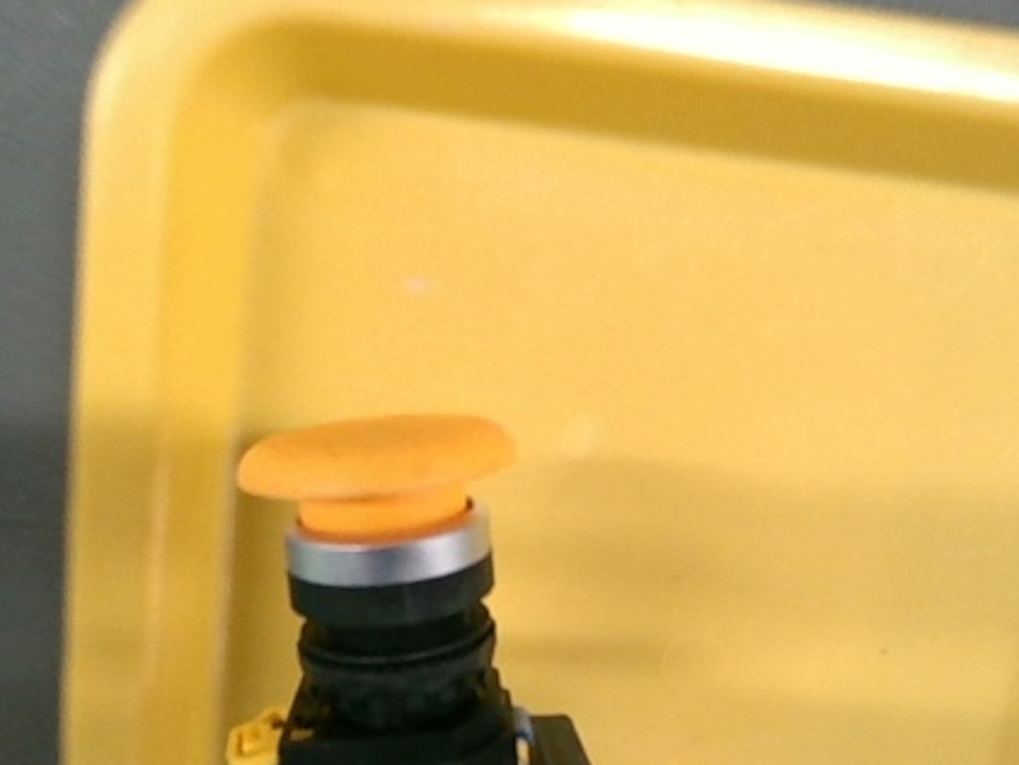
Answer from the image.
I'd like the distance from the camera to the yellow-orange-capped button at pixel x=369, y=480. Approximately 130 millimeters.
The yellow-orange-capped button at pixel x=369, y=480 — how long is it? Approximately 38 millimeters.
